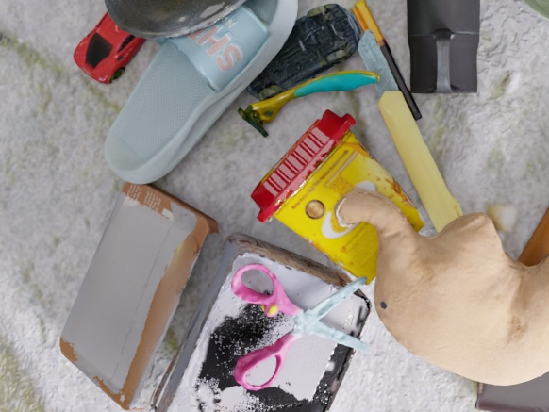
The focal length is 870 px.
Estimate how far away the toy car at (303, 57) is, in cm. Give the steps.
Opposite edges: (246, 89), (359, 28)
Actual span across the line of sight ≈ 11.9 cm
Apparent span = √((359 − 246)² + (89 − 28)²) = 128 px
Depth = focal length × actual span / apparent span = 870 × 11.9 / 128 = 80.9 cm
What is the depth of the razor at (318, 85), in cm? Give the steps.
Opposite edges: (251, 126), (366, 70)
Actual span across the line of sight ≈ 11.5 cm
Apparent span = √((366 − 251)² + (126 − 70)²) = 128 px
Depth = focal length × actual span / apparent span = 870 × 11.5 / 128 = 78.2 cm
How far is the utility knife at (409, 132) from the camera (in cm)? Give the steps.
Opposite edges: (358, 41), (449, 224)
Actual span across the line of sight ≈ 18.2 cm
Apparent span = √((449 − 358)² + (224 − 41)²) = 204 px
Depth = focal length × actual span / apparent span = 870 × 18.2 / 204 = 77.6 cm
